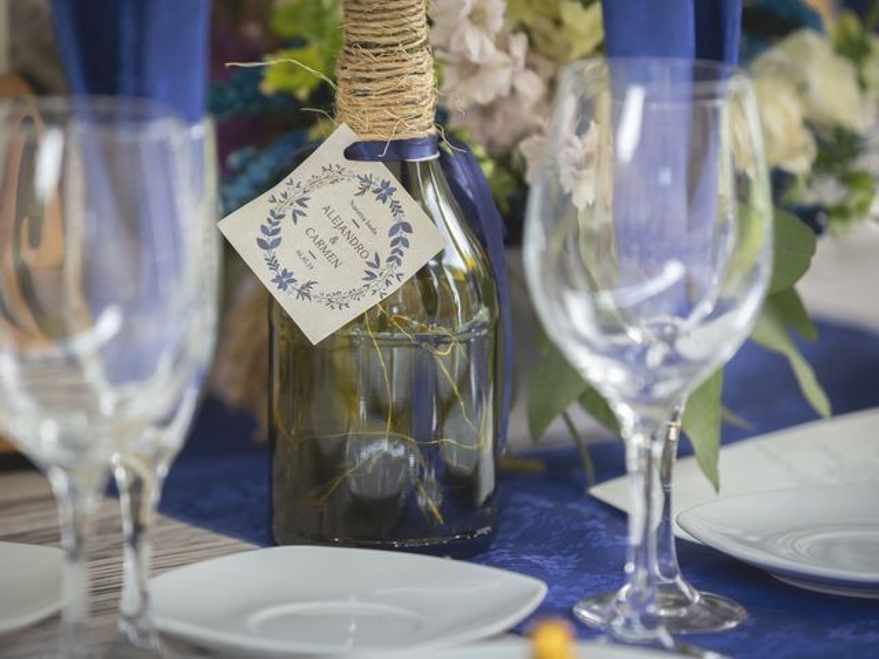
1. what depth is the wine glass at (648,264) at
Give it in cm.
69.2
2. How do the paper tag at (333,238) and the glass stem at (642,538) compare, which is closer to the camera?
glass stem
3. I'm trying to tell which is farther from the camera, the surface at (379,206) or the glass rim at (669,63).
surface at (379,206)
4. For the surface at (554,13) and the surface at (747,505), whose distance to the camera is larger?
surface at (554,13)
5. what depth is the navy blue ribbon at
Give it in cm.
84.6
